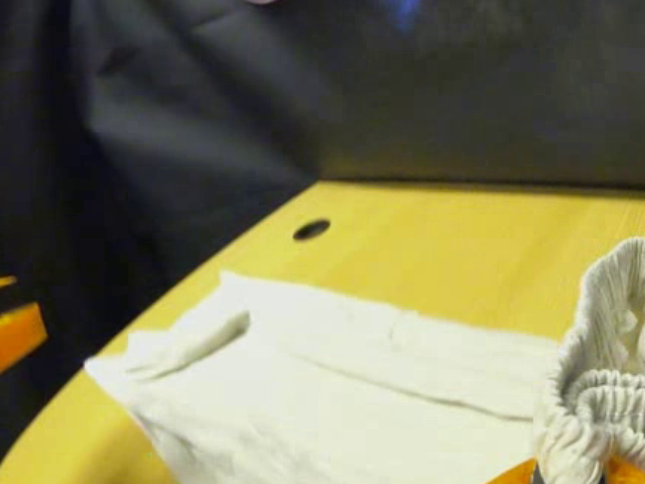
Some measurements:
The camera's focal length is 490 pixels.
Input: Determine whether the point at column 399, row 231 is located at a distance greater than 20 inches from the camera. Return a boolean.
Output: true
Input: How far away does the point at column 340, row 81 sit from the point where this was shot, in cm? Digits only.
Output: 64.1
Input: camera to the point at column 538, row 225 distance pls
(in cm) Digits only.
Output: 50.1
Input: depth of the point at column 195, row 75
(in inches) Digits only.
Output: 30.1
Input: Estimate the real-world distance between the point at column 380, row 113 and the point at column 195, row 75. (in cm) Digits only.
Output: 35.4
